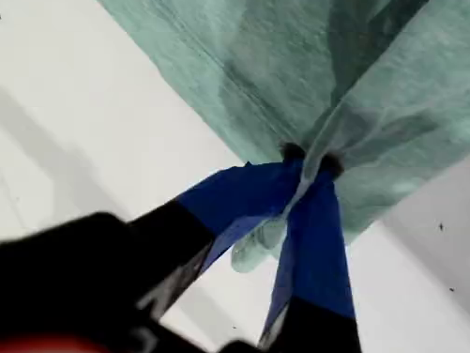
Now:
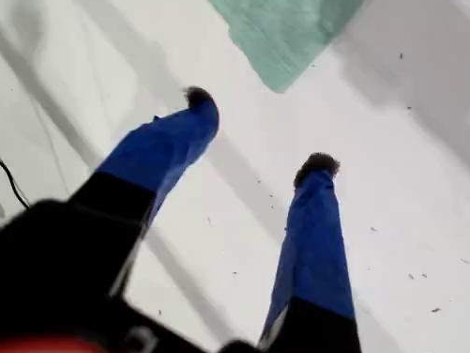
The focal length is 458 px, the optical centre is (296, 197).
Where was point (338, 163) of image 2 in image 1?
hidden
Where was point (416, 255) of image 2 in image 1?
out of view
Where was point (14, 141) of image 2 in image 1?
out of view
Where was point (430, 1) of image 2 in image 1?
[445, 187]
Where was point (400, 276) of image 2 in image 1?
out of view
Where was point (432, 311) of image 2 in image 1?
out of view
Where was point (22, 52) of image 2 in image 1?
out of view
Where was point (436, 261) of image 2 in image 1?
out of view
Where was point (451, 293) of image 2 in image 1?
out of view
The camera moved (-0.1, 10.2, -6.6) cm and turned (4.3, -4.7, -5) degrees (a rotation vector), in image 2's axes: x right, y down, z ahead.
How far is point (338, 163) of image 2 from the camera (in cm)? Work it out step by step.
Same point in image 1: hidden, so can't triangulate
Depth by eye ≈ 28.1 cm
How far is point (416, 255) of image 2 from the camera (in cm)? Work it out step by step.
Same point in image 1: out of view, so can't triangulate
Depth by eye ≈ 27.5 cm
